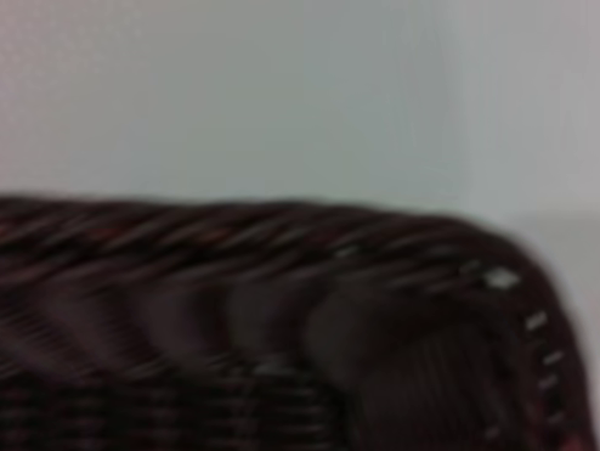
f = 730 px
how far away is point [327, 392] from the camera in this shot
[m] Roughly is fine.
=> 0.25m
the camera and point [569, 22] less than 0.1m apart?
=> no
is the camera less than 0.2m away from point [390, 173]
=> no
What's the depth to point [243, 35]? [m] Roughly is fine.
=> 0.27m
distance point [594, 30] and point [390, 173]
[m] Roughly is fine.
=> 0.10m
